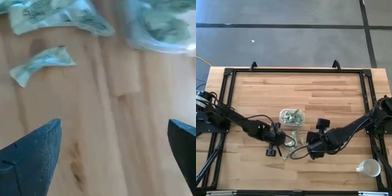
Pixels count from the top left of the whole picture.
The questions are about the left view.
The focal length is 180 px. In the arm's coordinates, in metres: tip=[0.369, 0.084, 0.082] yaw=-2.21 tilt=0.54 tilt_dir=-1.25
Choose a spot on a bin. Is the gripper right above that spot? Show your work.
Bin: at (167, 23)
Going straight down, the gripper lands at: (82, 118)
Error right in the picture ~ 0.087 m
Error up in the picture ~ 0.103 m
Picture right, in the arm's axes = (cos(yaw), sin(yaw)) = (cos(-2.21), sin(-2.21)) = (-0.597, -0.803)
Picture up, in the arm's axes = (-sin(yaw), cos(yaw)) = (0.803, -0.597)
Move = error right * picture right + error up * picture up = 0.087 * (-0.597, -0.803) + 0.103 * (0.803, -0.597) = (0.031, -0.131) m
Target = tip + move = (0.369, 0.084) + (0.031, -0.131) = (0.400, -0.047) m
Distance to move = sqrt(0.031**2 + (-0.131)**2) = 0.135 m
Lined up (within 0.02 m)? 0.135 >= 0.02, so no
